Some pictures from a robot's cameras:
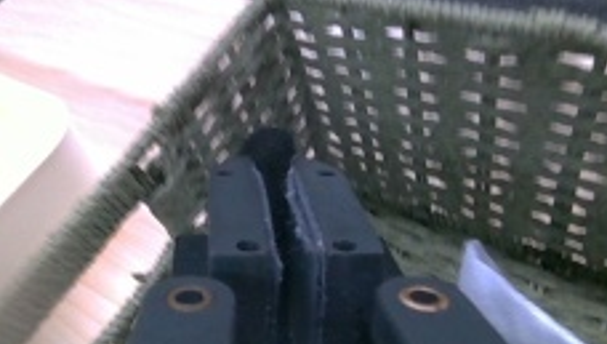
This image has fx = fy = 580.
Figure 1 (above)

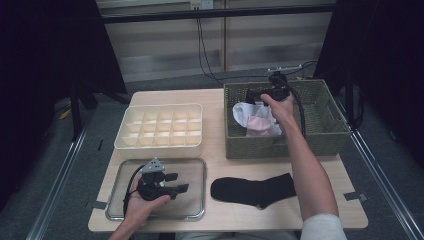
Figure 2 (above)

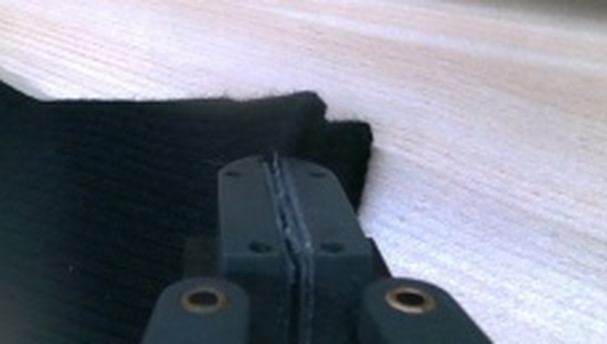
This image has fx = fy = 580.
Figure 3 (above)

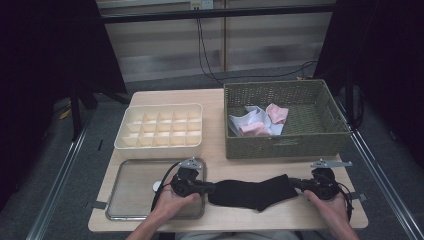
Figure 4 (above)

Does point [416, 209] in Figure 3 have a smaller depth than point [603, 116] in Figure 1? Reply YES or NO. YES
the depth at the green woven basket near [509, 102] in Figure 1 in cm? ~19.7 cm
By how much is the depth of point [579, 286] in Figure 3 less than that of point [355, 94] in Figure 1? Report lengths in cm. 12.0 cm
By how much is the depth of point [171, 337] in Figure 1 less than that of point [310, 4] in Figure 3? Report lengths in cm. 9.8 cm
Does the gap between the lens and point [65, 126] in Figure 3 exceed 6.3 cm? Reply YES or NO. YES
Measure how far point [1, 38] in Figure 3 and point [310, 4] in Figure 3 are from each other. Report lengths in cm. ~10.9 cm
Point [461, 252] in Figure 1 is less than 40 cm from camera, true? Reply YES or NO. YES
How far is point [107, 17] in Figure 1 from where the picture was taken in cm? ~45.3 cm
